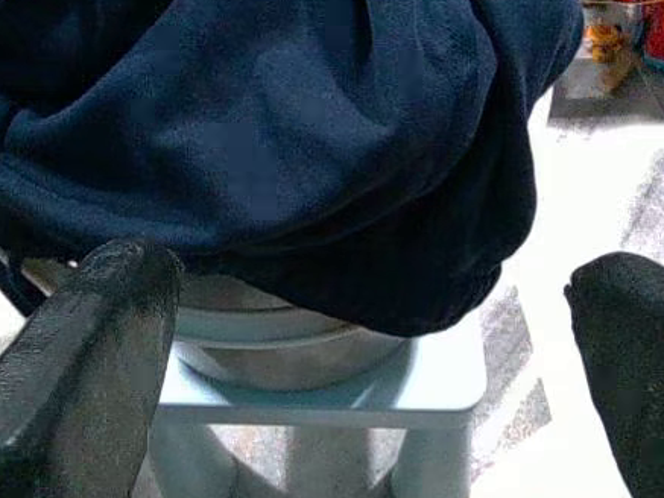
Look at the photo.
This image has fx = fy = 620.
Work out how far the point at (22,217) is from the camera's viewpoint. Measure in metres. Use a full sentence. The point at (22,217) lies at roughly 0.181 metres from the camera.
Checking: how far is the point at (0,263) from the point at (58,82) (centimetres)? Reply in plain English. Straight-line distance, the point at (0,263) to the point at (58,82): 9.0 centimetres.
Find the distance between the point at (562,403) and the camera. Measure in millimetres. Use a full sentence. From the lens, the point at (562,403) is about 727 millimetres away.
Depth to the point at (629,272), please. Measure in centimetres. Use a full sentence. Measured from the camera, the point at (629,272) is 9.0 centimetres away.
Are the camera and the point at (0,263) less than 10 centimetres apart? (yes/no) no
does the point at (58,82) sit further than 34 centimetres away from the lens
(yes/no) no
